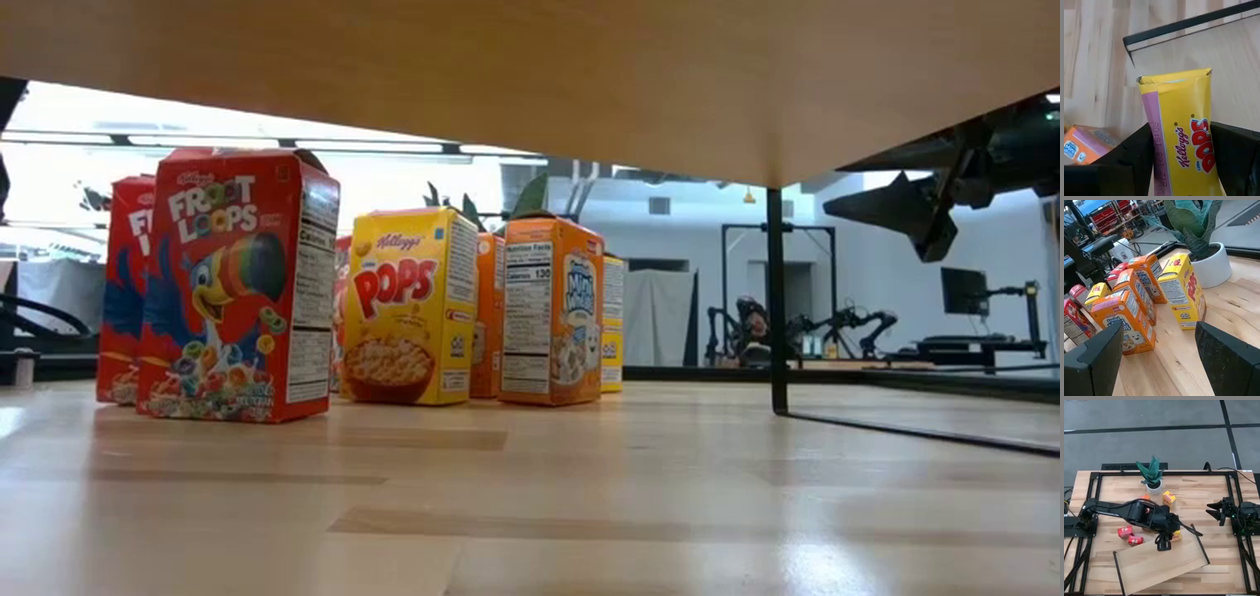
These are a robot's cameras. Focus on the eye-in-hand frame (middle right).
how do i move the hand so it points straight at the potted green plant near (1196, 233), left/right and up/down To center the potted green plant near (1196, 233) on the tool axis, the gripper moves 10.2 centimeters to the right and 5.7 centimeters up.
How much does the wrist need to advance for the fingertips to be even with the potted green plant near (1196, 233)? The along-axis distance from the fingertips to the potted green plant near (1196, 233) works out to 31.3 centimeters.
